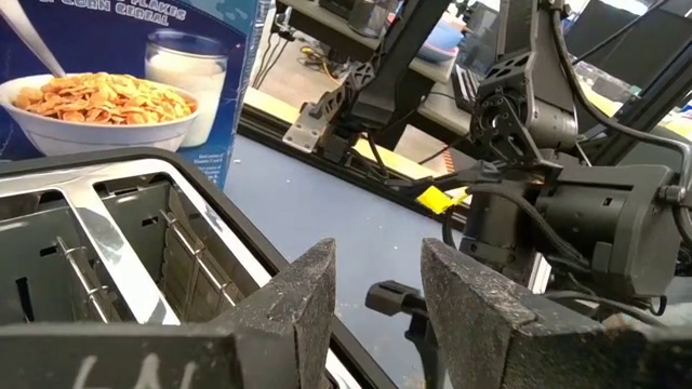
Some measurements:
Operator: Check which of the point at (487, 258) and the point at (647, 55) is farther from the camera.
Robot: The point at (647, 55).
Operator: From where the camera is, is the point at (119, 238) the more distant one compared to the point at (74, 101)?
Robot: No.
Operator: So is the point at (31, 253) further from the camera than 30 cm, would you say?
Robot: No.
Operator: What's the as-the-crow-flies distance from the point at (487, 258) to the point at (31, 253)? No need to be exact.
Robot: 26 cm.
